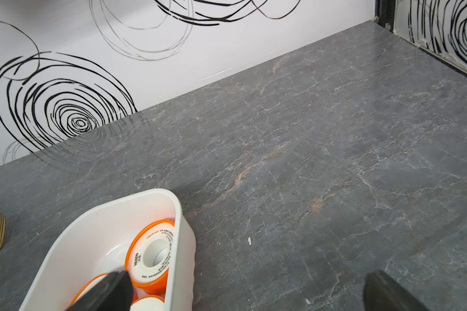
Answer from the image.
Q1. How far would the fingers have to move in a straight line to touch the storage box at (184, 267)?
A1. around 16.4 centimeters

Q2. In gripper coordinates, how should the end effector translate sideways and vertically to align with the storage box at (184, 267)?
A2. left by 6.1 centimeters, down by 11.6 centimeters

